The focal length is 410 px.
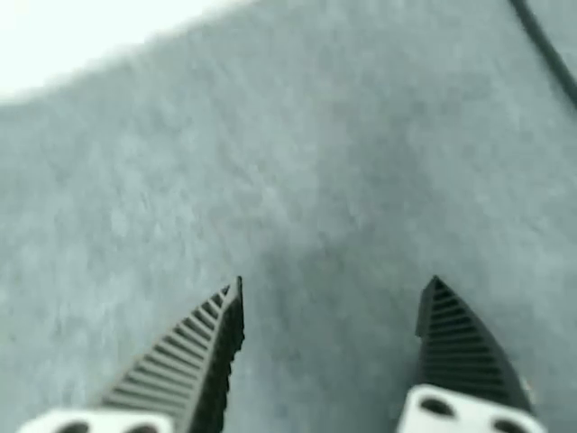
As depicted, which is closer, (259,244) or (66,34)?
(259,244)

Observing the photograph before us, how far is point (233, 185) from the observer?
16.9 cm

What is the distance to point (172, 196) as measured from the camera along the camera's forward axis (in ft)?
0.567

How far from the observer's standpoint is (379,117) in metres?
0.168

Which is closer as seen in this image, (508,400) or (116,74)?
(508,400)

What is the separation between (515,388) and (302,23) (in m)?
0.173

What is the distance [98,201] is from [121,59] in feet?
0.255

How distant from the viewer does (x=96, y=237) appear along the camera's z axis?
172 millimetres

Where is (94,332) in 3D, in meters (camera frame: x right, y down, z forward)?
(-0.074, 0.044, 0.157)

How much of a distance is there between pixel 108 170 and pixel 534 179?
173 mm

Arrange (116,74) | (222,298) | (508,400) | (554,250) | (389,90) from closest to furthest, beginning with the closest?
(508,400) < (222,298) < (554,250) < (389,90) < (116,74)

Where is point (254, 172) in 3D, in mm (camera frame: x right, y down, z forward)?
(-13, -19, 170)

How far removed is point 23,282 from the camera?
0.561ft

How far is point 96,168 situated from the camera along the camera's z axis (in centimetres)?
18.6

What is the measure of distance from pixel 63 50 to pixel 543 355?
236 millimetres

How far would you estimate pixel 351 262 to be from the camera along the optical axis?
14.9cm

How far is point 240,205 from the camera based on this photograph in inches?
6.51

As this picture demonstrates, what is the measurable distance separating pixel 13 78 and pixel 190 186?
114mm

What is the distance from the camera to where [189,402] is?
0.078 m

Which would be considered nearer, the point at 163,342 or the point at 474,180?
the point at 163,342

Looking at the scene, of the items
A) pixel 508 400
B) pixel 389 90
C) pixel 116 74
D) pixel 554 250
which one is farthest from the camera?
pixel 116 74

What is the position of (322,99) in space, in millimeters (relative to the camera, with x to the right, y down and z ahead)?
(15, -51, 176)

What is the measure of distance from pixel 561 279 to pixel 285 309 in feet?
0.303
